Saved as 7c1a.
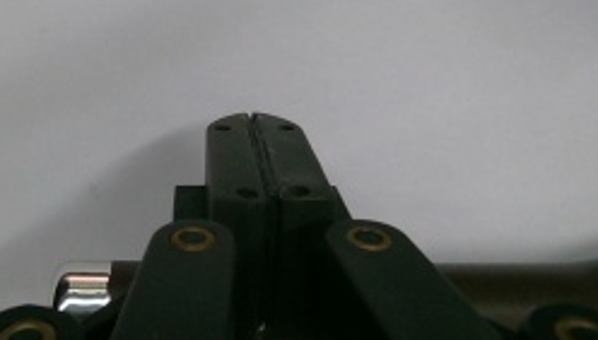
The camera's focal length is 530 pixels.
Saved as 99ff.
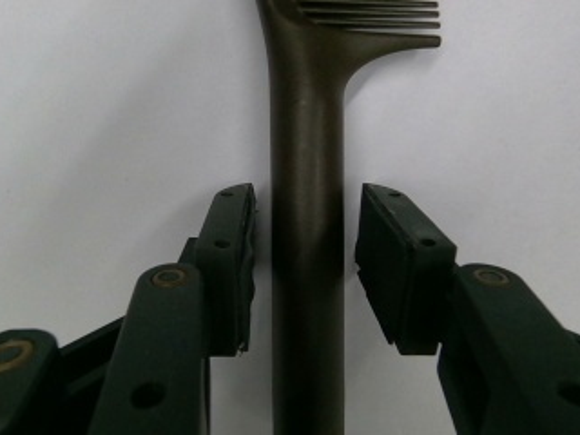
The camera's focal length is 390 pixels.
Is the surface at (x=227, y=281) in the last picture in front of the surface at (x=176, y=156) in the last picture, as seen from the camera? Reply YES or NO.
YES

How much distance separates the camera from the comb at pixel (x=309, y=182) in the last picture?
88 mm

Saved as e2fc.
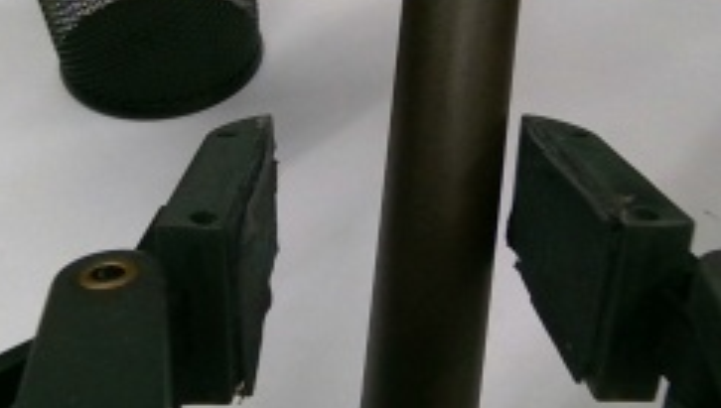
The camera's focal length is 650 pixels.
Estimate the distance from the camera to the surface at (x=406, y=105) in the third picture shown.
96 mm

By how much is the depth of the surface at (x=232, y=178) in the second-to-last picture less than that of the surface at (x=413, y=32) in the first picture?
31 mm

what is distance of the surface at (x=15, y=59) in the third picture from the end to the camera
110 mm

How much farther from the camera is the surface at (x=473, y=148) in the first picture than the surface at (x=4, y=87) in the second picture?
30 mm

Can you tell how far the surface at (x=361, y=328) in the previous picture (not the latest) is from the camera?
118 mm

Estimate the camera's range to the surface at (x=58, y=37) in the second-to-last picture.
106 mm

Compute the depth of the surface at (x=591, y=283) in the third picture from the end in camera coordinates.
119 mm

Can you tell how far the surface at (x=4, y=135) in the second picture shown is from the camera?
108 mm

